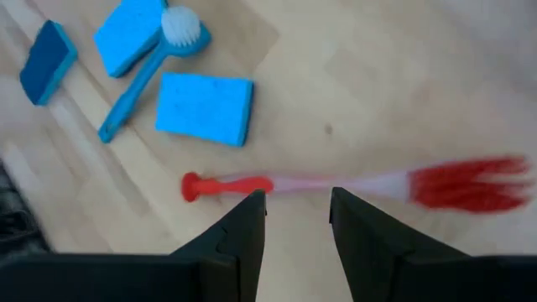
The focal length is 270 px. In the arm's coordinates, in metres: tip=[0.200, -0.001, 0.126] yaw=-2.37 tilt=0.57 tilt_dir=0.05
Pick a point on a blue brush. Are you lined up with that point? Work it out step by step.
Blue brush: at (185, 36)
Where the gripper would land: (349, 174)
Gap right in the picture ≈ -0.145 m
Gap up in the picture ≈ 0.129 m
Picture right, in the arm's axes = (cos(yaw), sin(yaw)) = (cos(-2.37), sin(-2.37)) = (-0.717, -0.697)
Picture up, in the arm's axes = (-sin(yaw), cos(yaw)) = (0.697, -0.717)
Move = gap right × picture right + gap up × picture up = -0.145 × (-0.717, -0.697) + 0.129 × (0.697, -0.717) = (0.194, 0.009) m
Target = tip + move = (0.200, -0.001) + (0.194, 0.009) = (0.394, 0.008) m
Distance to move = √(0.194² + 0.009²) = 0.194 m
Lined up (within 0.02 m)? 0.194 ≥ 0.02, so no
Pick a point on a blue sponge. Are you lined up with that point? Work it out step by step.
Blue sponge: at (204, 101)
Where the gripper would land: (349, 174)
Gap right in the picture ≈ -0.137 m
Gap up in the picture ≈ 0.070 m
Picture right, in the arm's axes = (cos(yaw), sin(yaw)) = (cos(-2.37), sin(-2.37)) = (-0.717, -0.697)
Picture up, in the arm's axes = (-sin(yaw), cos(yaw)) = (0.697, -0.717)
Move = gap right × picture right + gap up × picture up = -0.137 × (-0.717, -0.697) + 0.070 × (0.697, -0.717) = (0.147, 0.045) m
Target = tip + move = (0.200, -0.001) + (0.147, 0.045) = (0.347, 0.044) m
Distance to move = √(0.147² + 0.045²) = 0.154 m
Lined up (within 0.02 m)? 0.154 ≥ 0.02, so no
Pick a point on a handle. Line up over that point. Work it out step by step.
Handle: at (126, 103)
Where the gripper would land: (349, 174)
Gap right in the picture ≈ -0.244 m
Gap up in the picture ≈ 0.074 m
Picture right, in the arm's axes = (cos(yaw), sin(yaw)) = (cos(-2.37), sin(-2.37)) = (-0.717, -0.697)
Picture up, in the arm's axes = (-sin(yaw), cos(yaw)) = (0.697, -0.717)
Move = gap right × picture right + gap up × picture up = -0.244 × (-0.717, -0.697) + 0.074 × (0.697, -0.717) = (0.227, 0.117) m
Target = tip + move = (0.200, -0.001) + (0.227, 0.117) = (0.427, 0.116) m
Distance to move = √(0.227² + 0.117²) = 0.255 m
Lined up before moving (within 0.02 m)? 0.255 ≥ 0.02, so no
